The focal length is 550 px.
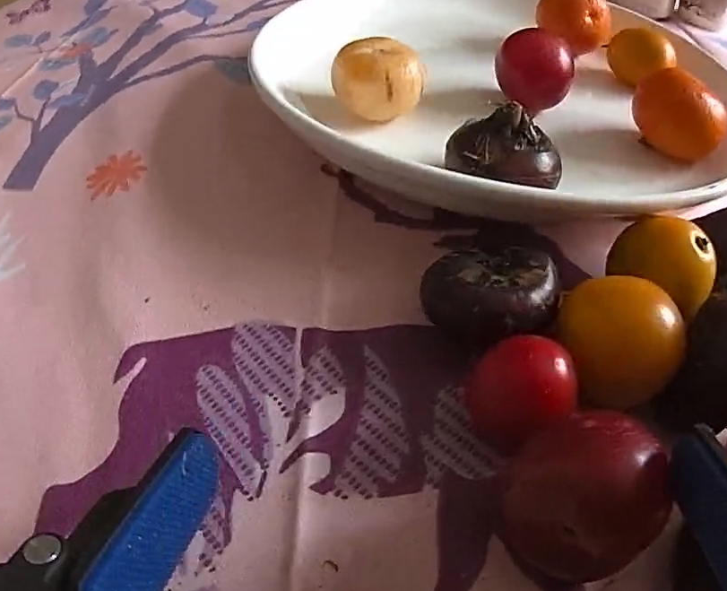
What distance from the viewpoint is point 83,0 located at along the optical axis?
1.422 feet

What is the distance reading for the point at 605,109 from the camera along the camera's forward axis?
0.828ft

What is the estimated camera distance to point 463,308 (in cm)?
15.0

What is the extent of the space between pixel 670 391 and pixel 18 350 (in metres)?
0.211

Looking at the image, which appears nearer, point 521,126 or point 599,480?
point 599,480

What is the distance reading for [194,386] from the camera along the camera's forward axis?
16.1 cm

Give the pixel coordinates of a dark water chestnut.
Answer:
[505, 151]

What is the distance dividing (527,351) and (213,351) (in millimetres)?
96

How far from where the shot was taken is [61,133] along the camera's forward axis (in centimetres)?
26.4

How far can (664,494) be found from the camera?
0.330ft

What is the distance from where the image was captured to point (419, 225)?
20.4 centimetres

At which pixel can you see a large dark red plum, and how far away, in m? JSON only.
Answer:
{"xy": [588, 508], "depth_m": 0.099}

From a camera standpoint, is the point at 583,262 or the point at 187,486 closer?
the point at 187,486

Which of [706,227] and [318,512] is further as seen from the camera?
[706,227]

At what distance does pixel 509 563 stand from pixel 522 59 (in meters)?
0.208

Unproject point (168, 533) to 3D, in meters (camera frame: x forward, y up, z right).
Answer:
(0.093, -0.044, -0.038)

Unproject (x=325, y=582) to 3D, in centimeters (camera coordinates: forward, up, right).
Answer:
(12.2, -7.0, -1.1)

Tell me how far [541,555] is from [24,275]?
20.6cm

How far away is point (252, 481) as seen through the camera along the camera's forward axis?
141 mm
